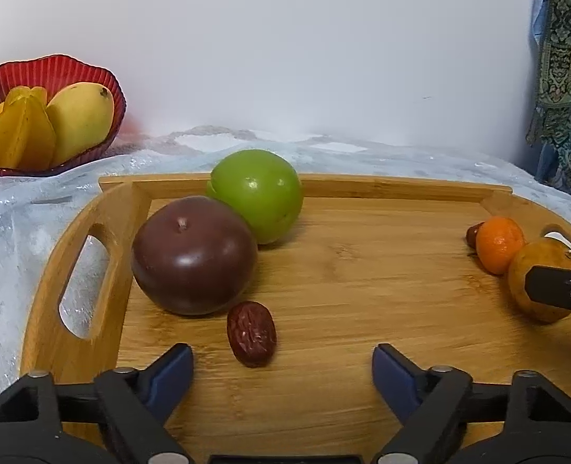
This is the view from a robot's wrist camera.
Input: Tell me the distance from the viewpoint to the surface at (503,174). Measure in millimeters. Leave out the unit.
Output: 488
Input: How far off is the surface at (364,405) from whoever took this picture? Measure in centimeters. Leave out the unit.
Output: 15.6
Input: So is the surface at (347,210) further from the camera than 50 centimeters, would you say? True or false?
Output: false
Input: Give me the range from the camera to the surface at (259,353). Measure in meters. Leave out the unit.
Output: 0.163
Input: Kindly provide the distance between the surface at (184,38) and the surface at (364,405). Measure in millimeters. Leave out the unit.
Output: 525
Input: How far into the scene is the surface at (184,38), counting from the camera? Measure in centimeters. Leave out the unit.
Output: 50.0
